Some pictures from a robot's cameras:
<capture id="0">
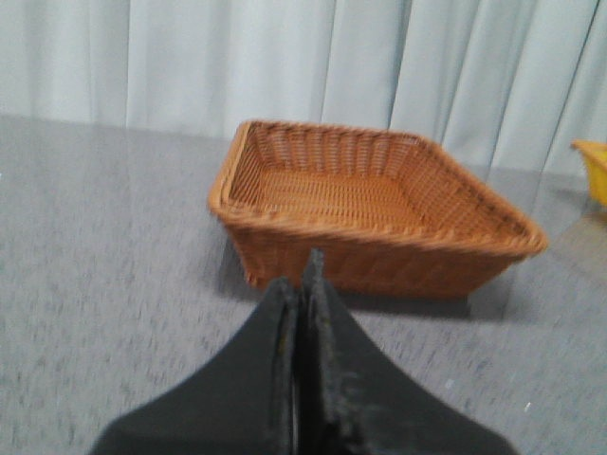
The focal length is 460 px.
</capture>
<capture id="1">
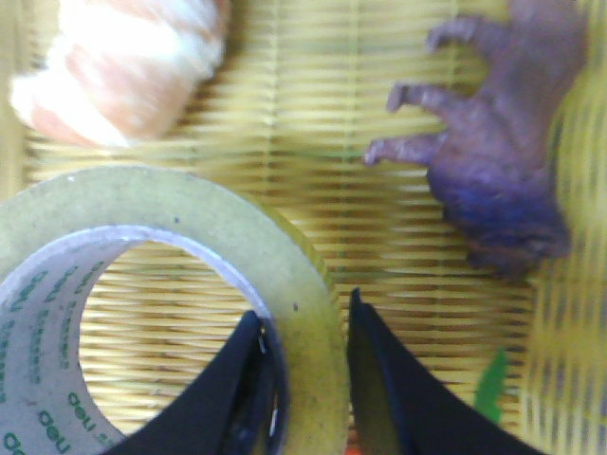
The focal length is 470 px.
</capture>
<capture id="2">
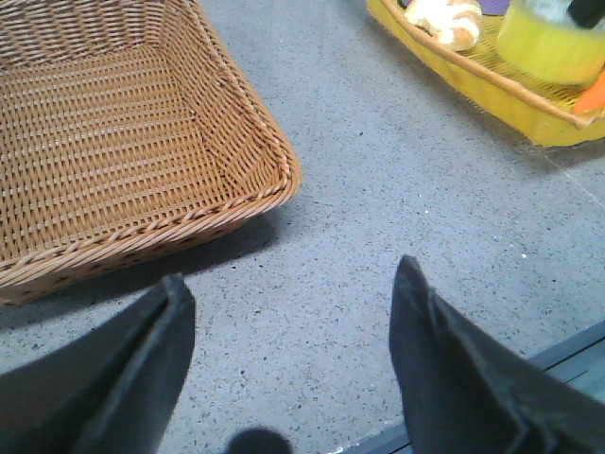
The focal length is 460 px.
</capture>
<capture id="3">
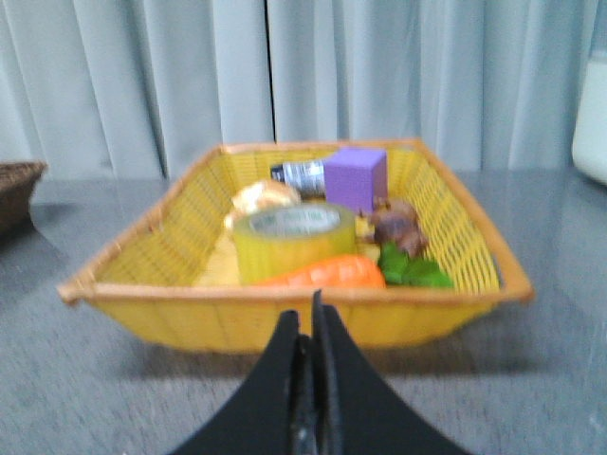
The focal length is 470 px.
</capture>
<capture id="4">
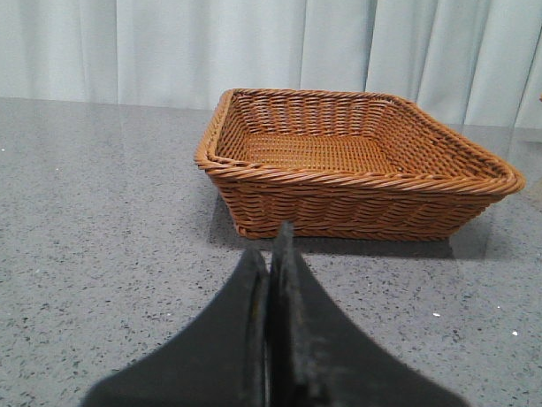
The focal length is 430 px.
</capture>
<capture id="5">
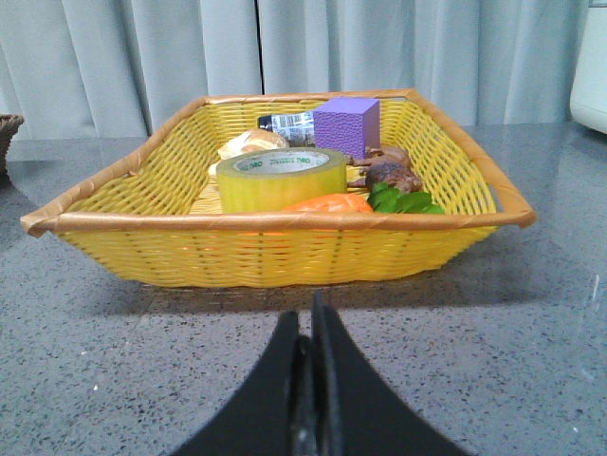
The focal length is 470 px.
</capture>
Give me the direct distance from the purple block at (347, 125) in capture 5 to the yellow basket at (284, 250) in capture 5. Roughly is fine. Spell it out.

Twenty-seven centimetres.

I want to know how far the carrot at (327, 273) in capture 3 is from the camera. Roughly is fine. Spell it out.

Thirty-five centimetres.

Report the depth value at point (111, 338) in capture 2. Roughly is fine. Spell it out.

Eight centimetres.

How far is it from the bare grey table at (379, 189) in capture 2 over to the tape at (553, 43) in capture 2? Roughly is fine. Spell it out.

Twenty-two centimetres.

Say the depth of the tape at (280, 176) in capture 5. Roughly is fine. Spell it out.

Thirty-five centimetres.

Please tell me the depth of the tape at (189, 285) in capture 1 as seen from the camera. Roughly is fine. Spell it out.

Twenty centimetres.

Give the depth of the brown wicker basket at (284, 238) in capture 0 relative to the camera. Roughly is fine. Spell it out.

Thirty centimetres.

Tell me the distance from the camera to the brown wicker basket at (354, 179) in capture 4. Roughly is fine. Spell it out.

Twenty-nine centimetres.

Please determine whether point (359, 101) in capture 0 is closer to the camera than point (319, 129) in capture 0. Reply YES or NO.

NO.

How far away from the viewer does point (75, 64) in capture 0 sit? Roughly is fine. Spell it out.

Seventy-two centimetres.

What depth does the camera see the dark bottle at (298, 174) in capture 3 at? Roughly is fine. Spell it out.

Fifty-nine centimetres.

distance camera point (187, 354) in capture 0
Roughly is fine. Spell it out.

Twenty-seven centimetres.

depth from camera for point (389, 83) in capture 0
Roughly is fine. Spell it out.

Seventy-five centimetres.

